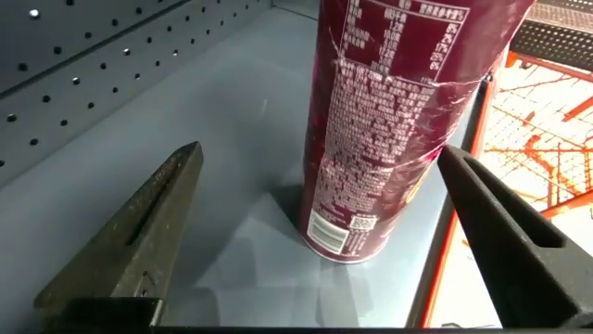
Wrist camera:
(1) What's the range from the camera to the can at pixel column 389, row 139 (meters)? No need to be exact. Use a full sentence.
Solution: In camera coordinates, the can at pixel column 389, row 139 has a depth of 0.11 meters.
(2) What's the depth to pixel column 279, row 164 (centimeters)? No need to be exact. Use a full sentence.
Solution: The distance between the lens and pixel column 279, row 164 is 23 centimeters.
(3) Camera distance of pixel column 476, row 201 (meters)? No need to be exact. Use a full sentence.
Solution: Pixel column 476, row 201 is at a depth of 0.10 meters.
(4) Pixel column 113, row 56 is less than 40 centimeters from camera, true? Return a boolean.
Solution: True
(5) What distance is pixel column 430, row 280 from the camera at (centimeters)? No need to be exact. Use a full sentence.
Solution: Seen from the camera, pixel column 430, row 280 lies at a depth of 19 centimeters.
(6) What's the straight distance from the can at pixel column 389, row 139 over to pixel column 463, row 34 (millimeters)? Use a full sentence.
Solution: The Euclidean distance from the can at pixel column 389, row 139 to pixel column 463, row 34 measures 40 millimeters.
